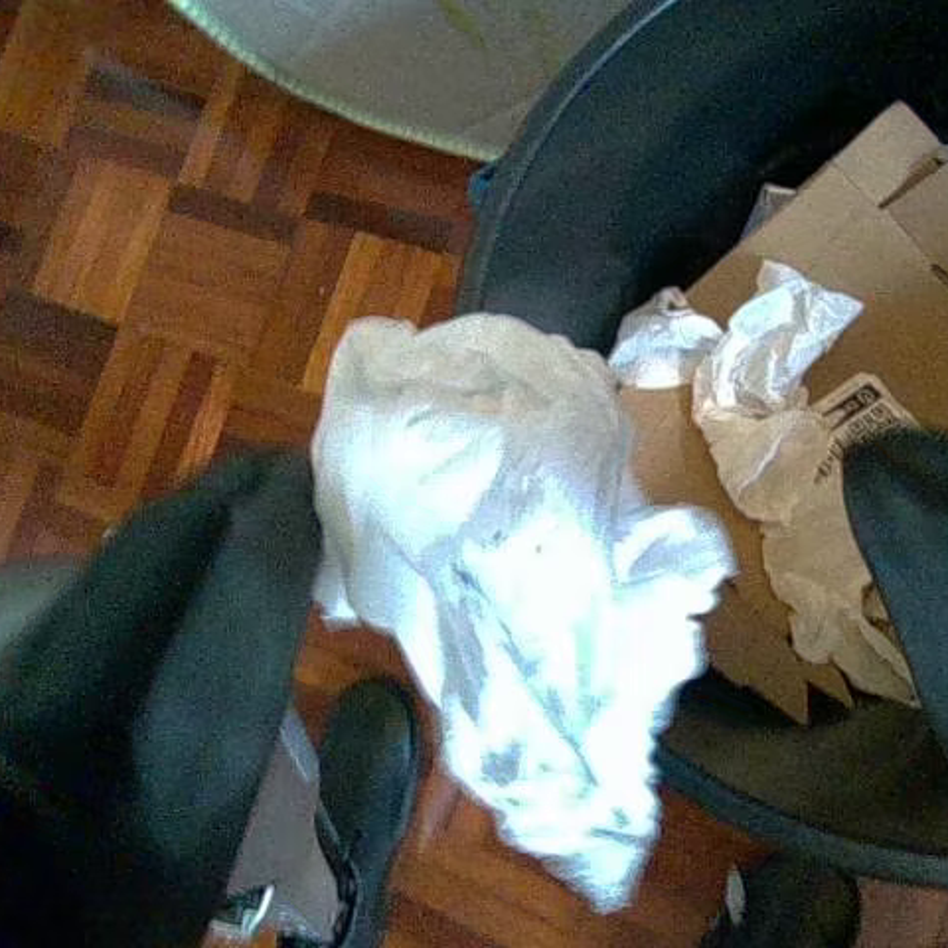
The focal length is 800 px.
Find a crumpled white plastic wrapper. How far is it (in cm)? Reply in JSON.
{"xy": [504, 575], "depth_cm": 8.8}
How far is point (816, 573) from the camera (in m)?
0.343
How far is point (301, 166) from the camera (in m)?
0.637
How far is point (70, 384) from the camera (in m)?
0.667
